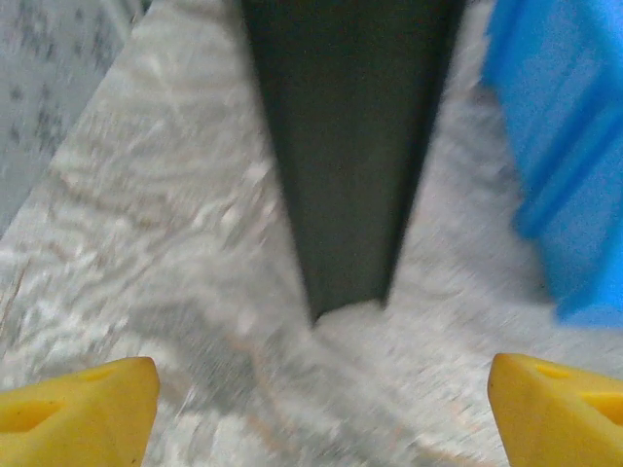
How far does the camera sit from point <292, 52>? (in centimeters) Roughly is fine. 7
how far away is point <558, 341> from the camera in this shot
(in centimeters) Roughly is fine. 20
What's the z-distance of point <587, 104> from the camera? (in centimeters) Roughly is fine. 16
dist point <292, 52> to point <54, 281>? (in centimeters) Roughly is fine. 24
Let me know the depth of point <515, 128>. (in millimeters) 250
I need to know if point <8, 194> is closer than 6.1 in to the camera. No.
